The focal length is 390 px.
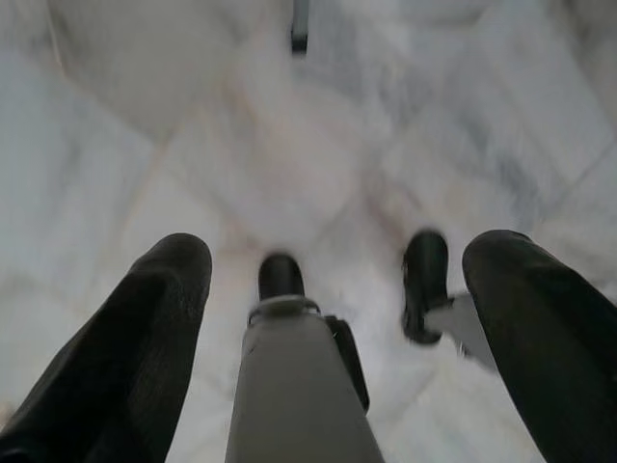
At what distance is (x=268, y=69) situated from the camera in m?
0.573

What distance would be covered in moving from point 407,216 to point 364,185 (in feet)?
0.280

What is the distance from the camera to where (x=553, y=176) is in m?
0.633

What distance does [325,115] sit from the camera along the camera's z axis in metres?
0.592

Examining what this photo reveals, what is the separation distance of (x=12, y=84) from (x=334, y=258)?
532 millimetres

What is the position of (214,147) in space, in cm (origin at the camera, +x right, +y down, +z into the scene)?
(-15.2, -12.9, 58.5)

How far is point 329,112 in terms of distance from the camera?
592 mm

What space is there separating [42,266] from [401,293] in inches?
22.30

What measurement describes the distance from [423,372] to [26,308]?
2.139ft

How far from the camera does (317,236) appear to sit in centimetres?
62.3

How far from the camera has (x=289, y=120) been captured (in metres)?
0.589

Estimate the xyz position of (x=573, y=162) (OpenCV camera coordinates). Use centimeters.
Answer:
(41.6, -11.5, 63.1)

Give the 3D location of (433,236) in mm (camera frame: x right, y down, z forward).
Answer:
(188, 6, 628)

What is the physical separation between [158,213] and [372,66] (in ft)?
1.291

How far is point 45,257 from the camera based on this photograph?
0.593 metres

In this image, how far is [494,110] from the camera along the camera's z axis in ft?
1.997

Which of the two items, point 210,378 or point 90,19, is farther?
point 210,378

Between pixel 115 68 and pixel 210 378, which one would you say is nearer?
pixel 115 68

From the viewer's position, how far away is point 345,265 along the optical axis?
2.080 ft

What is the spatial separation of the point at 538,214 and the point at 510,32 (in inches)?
11.35
